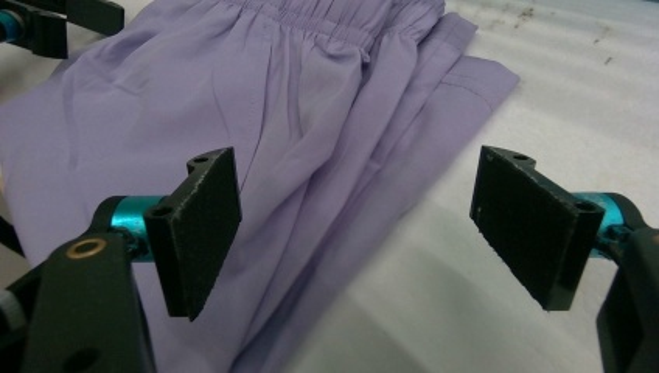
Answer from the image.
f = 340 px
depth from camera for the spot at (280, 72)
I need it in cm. 15.8 cm
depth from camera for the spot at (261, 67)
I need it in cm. 16.1 cm
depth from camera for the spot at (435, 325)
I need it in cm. 10.4 cm
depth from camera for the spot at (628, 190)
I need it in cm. 11.0 cm
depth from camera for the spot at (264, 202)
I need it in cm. 10.8 cm
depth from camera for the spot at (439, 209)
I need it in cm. 12.3 cm
